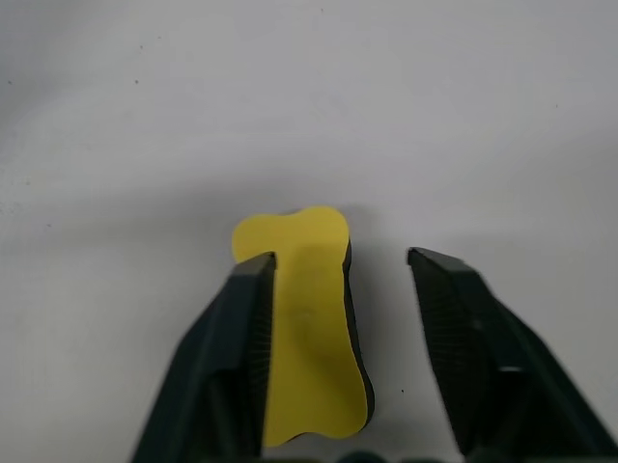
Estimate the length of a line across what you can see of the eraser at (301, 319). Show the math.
True span ≈ 6.3 cm
Opposite edges: (287, 214), (317, 433)
Span in the image = √((317 − 287)² + (433 − 214)²) = 221 px
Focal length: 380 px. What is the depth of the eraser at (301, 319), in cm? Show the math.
Distance = focal length × true span / span in the image = 380 × 6.3 / 221 = 10.8 cm
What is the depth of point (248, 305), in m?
0.072
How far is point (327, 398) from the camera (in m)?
0.100
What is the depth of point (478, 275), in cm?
7.7
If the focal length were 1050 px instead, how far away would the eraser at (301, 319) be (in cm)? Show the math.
Distance = focal length × true span / span in the image = 1050 × 6.3 / 221 = 29.9 cm
